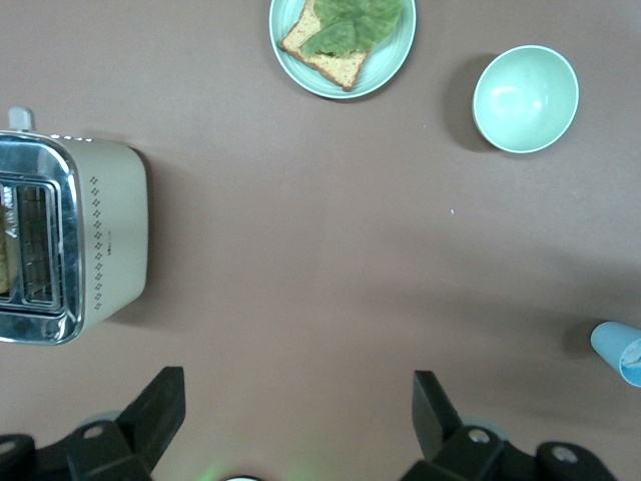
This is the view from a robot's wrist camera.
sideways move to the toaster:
27.1 centimeters left
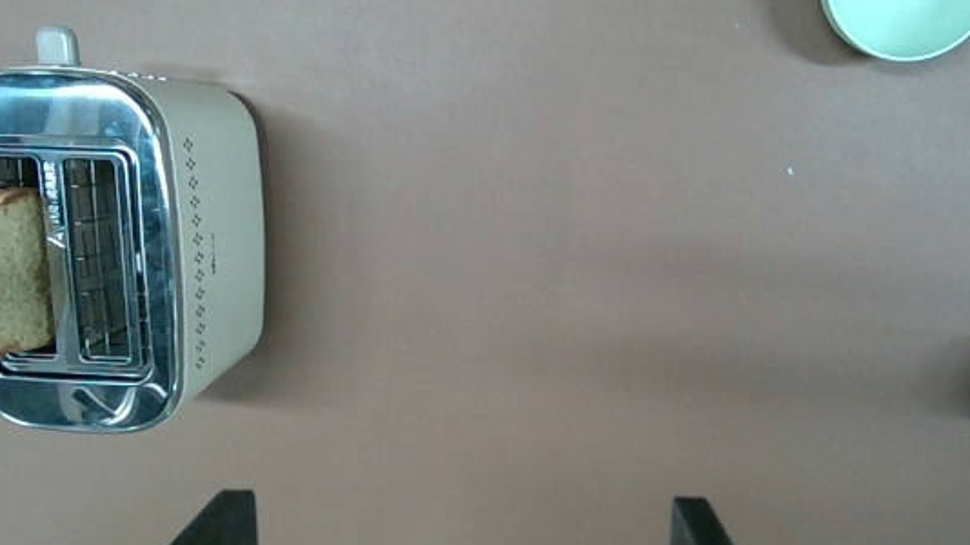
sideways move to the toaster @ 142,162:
22.8 centimeters left
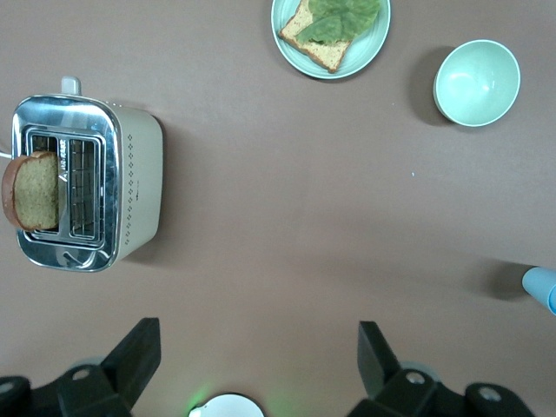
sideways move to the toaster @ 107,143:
22.6 centimeters left
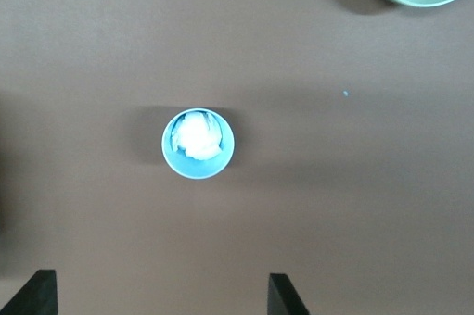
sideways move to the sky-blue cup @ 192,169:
1.8 centimeters right
